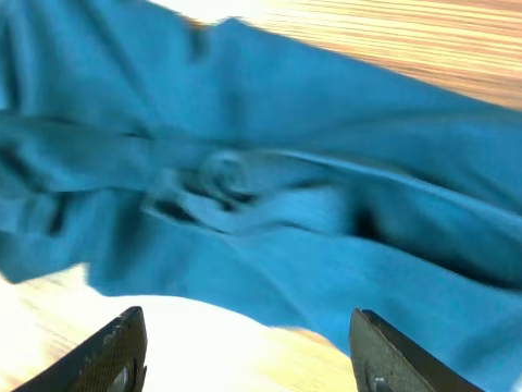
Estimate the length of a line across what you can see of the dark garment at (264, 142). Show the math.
Actual span ≈ 19.4 cm
Edges: (227, 307), (288, 40)
Span in the image = √((288 − 227)² + (307 − 40)²) = 274 px
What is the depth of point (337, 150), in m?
0.216
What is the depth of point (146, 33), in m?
0.253
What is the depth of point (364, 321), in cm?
8.5
